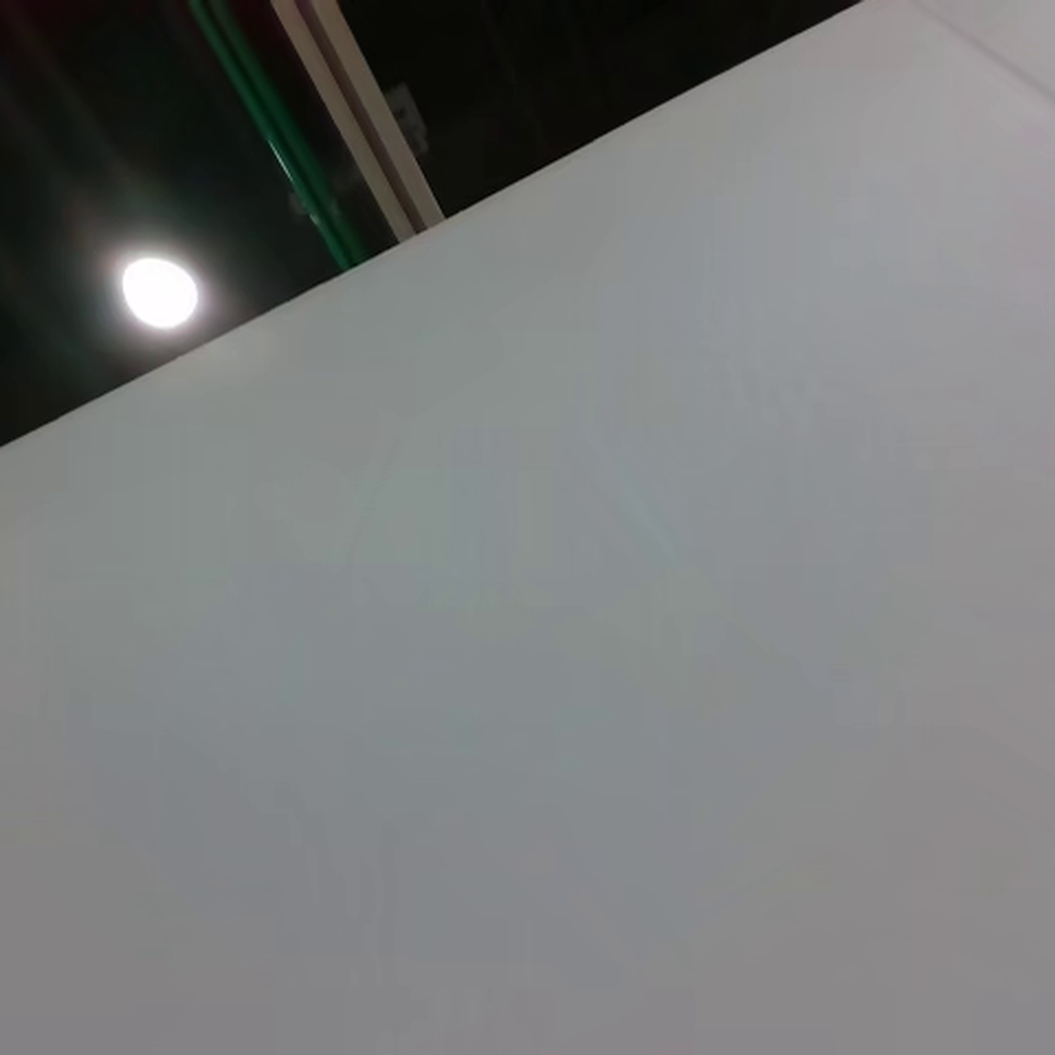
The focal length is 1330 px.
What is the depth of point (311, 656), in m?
0.837
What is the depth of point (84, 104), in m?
3.399
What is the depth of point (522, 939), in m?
0.621
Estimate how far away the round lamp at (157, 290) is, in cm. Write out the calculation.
Real span ≈ 20.3 cm
Endpoints: (132, 317), (183, 265)
Span in pixels = sqrt((183 - 132)^2 + (317 - 265)^2) = 73 px
Depth = focal length * real span / span in pixels = 1330 * 20.3 / 73 = 369.8 cm
